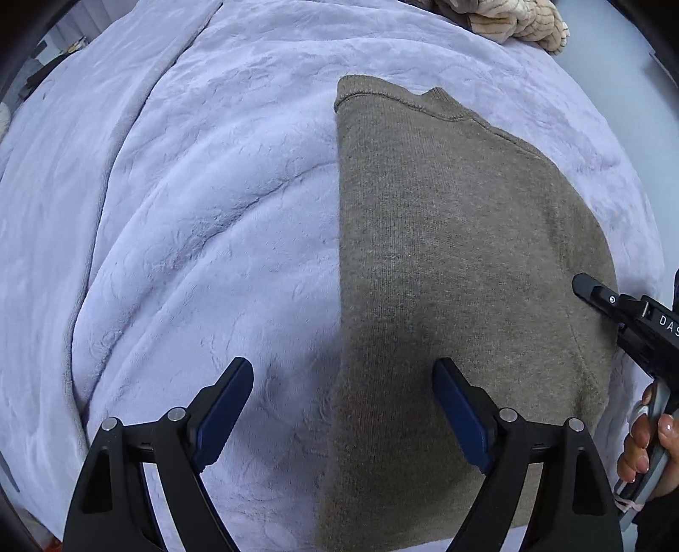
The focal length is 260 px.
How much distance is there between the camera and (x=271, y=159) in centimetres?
16.8

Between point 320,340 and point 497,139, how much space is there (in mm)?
208

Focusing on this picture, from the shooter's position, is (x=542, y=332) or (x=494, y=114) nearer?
(x=542, y=332)

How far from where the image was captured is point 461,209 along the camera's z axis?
135 millimetres

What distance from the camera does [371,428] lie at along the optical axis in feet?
0.354

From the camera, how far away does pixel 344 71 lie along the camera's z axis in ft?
0.597

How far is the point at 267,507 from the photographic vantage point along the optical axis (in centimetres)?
13.4

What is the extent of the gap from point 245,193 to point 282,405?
0.473ft

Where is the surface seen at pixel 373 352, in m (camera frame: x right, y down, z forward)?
(0.015, 0.029, 0.116)

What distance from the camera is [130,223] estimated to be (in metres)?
0.159

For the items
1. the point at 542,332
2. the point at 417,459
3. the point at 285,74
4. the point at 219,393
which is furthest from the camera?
the point at 285,74

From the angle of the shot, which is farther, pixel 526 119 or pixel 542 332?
pixel 526 119

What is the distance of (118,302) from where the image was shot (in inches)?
5.87

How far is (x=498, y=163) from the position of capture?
0.155 metres

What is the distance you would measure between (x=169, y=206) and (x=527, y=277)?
0.260m

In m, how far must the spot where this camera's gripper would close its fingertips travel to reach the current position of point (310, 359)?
0.033

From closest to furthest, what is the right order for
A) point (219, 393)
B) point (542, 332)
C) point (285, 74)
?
point (219, 393) → point (542, 332) → point (285, 74)

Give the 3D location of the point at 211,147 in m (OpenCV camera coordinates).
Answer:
(-0.104, -0.114, 0.169)

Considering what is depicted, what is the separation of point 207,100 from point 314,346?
0.247 meters

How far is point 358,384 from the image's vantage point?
11.3 cm

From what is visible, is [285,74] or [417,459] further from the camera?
[285,74]

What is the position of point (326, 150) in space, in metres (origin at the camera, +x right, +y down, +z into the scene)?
(-0.011, -0.103, 0.175)

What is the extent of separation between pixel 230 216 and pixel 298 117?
0.096 metres

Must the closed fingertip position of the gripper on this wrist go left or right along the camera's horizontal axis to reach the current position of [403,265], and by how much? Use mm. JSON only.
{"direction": "right", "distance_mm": 30}

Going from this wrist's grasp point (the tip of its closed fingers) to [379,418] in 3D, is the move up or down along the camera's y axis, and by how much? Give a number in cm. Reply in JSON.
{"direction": "down", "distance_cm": 2.5}

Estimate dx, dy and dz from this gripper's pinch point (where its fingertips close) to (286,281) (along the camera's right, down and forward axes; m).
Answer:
(-0.034, -0.039, 0.032)
